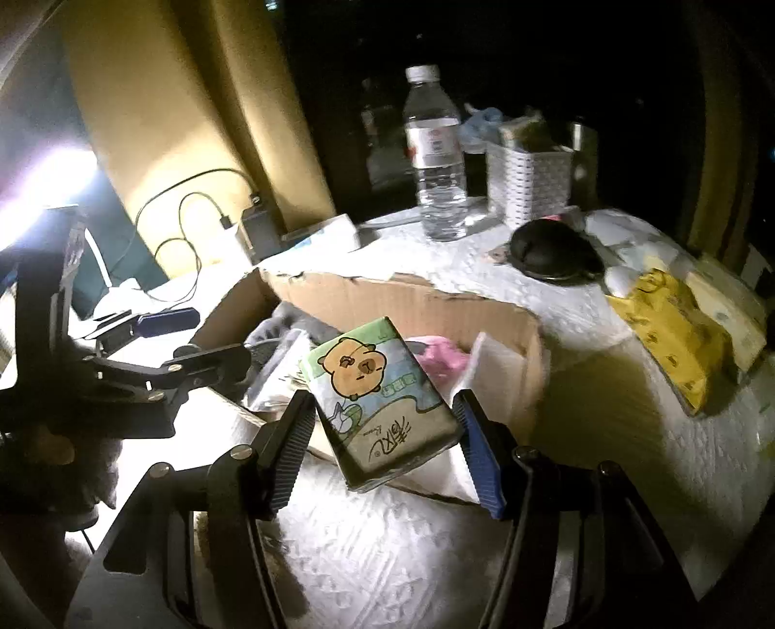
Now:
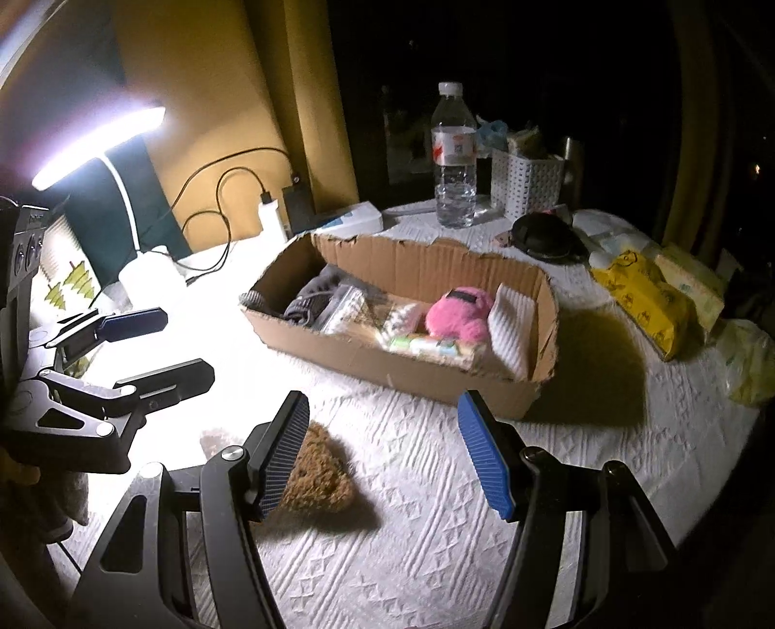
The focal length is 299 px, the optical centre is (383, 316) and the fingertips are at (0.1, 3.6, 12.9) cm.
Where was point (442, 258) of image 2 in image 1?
[403, 299]
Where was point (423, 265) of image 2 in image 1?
[382, 306]
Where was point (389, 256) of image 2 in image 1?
[342, 295]
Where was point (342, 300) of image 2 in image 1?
[290, 349]
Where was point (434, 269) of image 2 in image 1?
[395, 311]
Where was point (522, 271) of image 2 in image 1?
[507, 316]
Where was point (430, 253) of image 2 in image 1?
[387, 293]
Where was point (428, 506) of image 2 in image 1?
[360, 599]
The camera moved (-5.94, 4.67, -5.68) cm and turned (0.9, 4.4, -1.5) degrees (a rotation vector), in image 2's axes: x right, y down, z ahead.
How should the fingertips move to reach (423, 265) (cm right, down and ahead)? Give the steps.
Same point in image 1: (382, 306)
Lens distortion: small
With the camera's turn undone = (382, 306) rotated by (-0.9, -4.4, 1.5) degrees = (359, 310)
Shift in x = 359 - 423 = -64 px
Pixels from centre = 359 - 383 = -24 px
Depth = (focal length · move right - pixels from centre · move ahead) / shift = (299 · (-5.94) - (-24) · (-5.68)) / (-64) = (-1776.06 - 136.32) / (-64) = -1912.38 / (-64) = 29.9 cm
Right of the camera = (x - centre x) · depth / focal length = (423 - 383) · 29.9 / 299 = 4.0 cm
Down from the camera = (y - centre y) · depth / focal length = (265 - 316) · 29.9 / 299 = -5.1 cm
From the fingertips = (right, down, depth) - fingertips = (4.0, -5.1, 29.9) - (0.1, 3.6, 12.9) = (3.9, -8.7, 17.0) cm
Between the fingers? no
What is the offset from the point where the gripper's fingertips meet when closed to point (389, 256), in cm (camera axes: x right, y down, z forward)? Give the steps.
Same point in image 1: (342, 295)
Lens distortion: small
With the camera's turn undone = (342, 295) rotated by (-0.9, -4.4, 1.5) degrees = (319, 298)
Shift in x = 319 - 389 = -70 px
Pixels from centre = 319 - 383 = -64 px
Depth = (focal length · move right - pixels from centre · move ahead) / shift = (299 · (-5.94) - (-64) · (-5.68)) / (-70) = (-1776.06 - 363.52) / (-70) = -2139.58 / (-70) = 30.6 cm
Right of the camera = (x - centre x) · depth / focal length = (389 - 383) · 30.6 / 299 = 0.6 cm
Down from the camera = (y - centre y) · depth / focal length = (256 - 316) · 30.6 / 299 = -6.1 cm
From the fingertips = (right, down, depth) - fingertips = (0.6, -6.1, 30.6) - (0.1, 3.6, 12.9) = (0.5, -9.7, 17.7) cm
Between the fingers? no
